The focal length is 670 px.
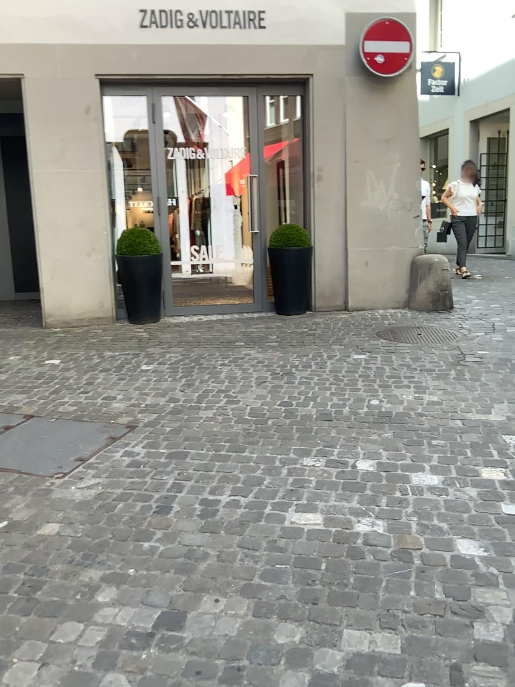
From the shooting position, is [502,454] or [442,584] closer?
[442,584]

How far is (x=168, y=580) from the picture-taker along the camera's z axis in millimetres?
2300

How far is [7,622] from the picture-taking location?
6.95 ft

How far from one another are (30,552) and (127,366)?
2.46 m

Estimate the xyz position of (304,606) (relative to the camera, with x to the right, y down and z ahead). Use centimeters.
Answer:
(15, 84, 214)

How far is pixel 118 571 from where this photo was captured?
7.76 feet

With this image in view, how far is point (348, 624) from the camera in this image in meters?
2.04

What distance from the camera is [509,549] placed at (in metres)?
2.41

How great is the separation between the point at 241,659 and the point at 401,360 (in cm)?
328

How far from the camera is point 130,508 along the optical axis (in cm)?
283

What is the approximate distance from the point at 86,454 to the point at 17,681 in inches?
63.8

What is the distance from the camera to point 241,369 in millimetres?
4740

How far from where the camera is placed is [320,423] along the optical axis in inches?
147

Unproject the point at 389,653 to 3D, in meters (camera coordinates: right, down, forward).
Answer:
(0.38, 0.89, 1.91)

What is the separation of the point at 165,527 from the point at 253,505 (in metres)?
0.39

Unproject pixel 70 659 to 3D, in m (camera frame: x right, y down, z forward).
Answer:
(-0.54, 0.91, 1.93)

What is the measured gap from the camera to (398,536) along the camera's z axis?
253 centimetres

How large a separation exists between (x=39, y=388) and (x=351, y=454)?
2266mm

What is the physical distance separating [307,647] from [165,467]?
1.44 meters
